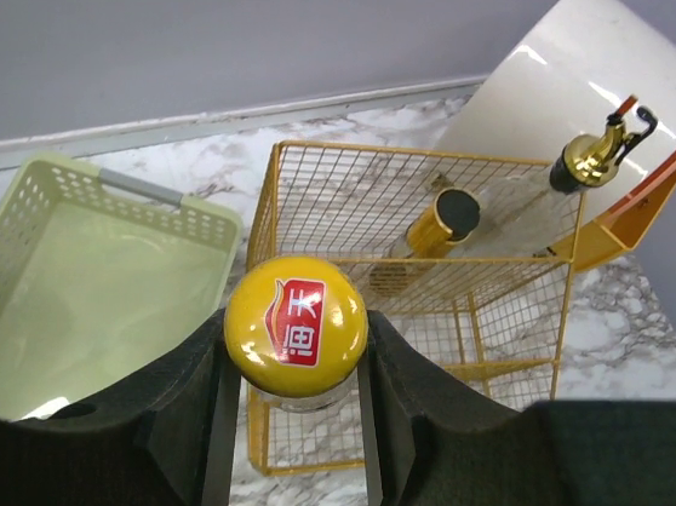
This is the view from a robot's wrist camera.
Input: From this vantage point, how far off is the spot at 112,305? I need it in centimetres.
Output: 47.9
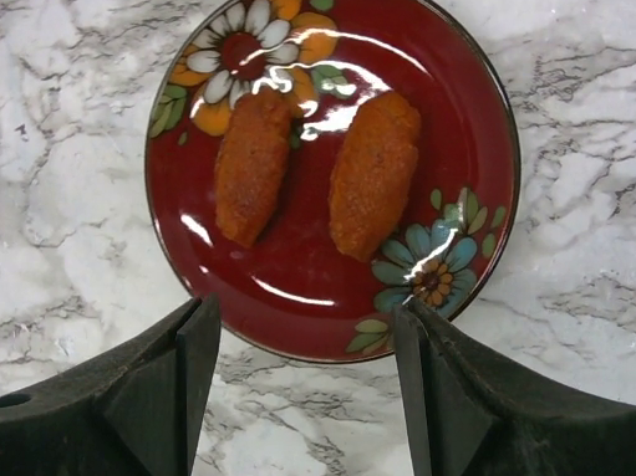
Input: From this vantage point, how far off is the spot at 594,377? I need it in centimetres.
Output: 20.0
